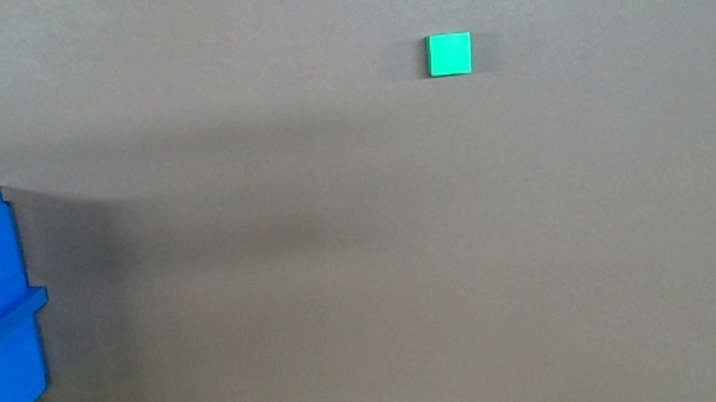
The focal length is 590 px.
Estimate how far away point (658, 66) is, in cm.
54.1
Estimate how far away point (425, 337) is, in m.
0.633
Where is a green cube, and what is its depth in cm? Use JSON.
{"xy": [448, 51], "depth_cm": 51.9}
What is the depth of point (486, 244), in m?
0.600
